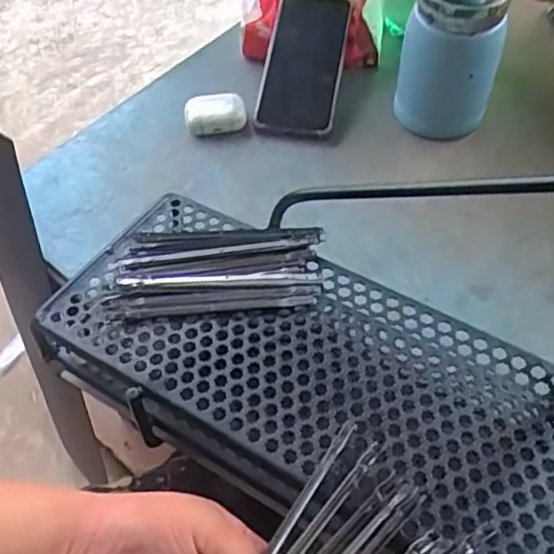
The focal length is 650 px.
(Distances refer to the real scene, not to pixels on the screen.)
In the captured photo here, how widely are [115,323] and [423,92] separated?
1.182 ft

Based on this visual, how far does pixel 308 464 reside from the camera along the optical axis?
1.146 feet

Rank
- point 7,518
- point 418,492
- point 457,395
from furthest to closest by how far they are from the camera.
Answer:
point 457,395
point 418,492
point 7,518

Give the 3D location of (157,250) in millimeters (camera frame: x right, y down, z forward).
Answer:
(-82, -18, 443)

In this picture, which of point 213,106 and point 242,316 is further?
point 213,106

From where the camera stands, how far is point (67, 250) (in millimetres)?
558

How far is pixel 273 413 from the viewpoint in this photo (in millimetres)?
368

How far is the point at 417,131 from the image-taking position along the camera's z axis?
2.032 feet

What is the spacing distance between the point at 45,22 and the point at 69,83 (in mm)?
220

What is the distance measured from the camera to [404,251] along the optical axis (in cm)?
55.7

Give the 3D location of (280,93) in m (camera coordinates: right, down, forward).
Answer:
(0.004, -0.184, 0.651)

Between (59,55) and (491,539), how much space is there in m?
1.50

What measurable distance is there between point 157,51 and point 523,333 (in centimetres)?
127.5

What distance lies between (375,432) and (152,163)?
36.3cm

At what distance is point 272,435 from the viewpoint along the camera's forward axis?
359 mm

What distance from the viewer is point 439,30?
0.56 metres

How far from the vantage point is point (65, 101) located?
1.37m

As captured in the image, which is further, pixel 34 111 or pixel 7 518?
pixel 34 111

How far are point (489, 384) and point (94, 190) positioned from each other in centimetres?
39.1

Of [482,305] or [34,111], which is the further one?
[34,111]

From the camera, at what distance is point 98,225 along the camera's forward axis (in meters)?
0.57

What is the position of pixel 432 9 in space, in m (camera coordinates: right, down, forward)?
(0.132, -0.226, 0.553)

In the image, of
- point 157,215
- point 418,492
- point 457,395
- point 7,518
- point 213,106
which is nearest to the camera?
point 7,518
